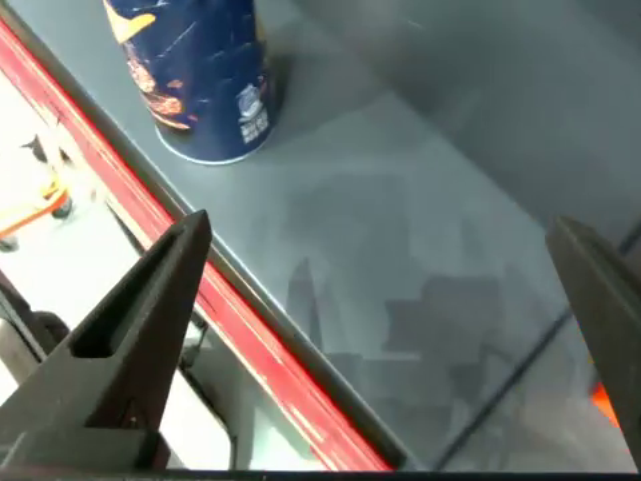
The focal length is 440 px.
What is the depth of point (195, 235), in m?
0.111
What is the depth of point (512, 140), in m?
0.267
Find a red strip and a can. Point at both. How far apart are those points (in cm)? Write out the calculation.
Red strip: pixel (126, 174), depth ≈ 23.2 cm
Can: pixel (192, 67), depth ≈ 17.4 cm
Gap across the image ≈ 6.6 cm
Depth gap = 23.2 - 17.4 = 5.8 cm
Straight-line distance = √(gap across the image² + depth gap²) = √(6.6² + 5.8²) = 8.8 cm
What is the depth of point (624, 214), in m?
0.254
